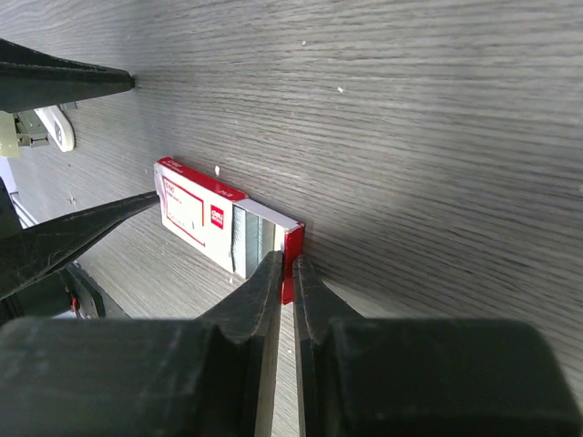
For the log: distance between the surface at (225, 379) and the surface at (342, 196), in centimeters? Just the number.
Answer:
8.7
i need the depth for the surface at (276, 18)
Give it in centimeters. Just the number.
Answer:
12.3
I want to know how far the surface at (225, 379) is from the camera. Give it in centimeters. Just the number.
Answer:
4.9
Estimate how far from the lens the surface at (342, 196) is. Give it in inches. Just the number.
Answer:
5.0
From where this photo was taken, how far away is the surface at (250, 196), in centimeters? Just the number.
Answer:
16.3
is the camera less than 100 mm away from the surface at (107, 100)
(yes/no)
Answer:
No.
